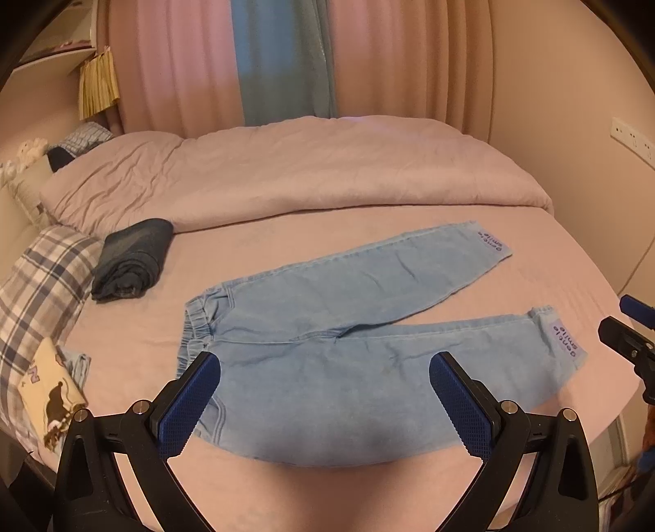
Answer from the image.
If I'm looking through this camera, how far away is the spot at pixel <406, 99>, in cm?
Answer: 97.8 cm
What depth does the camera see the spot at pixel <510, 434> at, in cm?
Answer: 4.8 cm
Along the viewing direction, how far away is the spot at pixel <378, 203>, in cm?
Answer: 57.4 cm
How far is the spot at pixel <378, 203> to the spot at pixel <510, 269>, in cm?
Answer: 33.8 cm
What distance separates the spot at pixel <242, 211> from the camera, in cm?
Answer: 56.2 cm
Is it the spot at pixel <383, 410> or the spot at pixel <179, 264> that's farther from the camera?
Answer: The spot at pixel <179, 264>
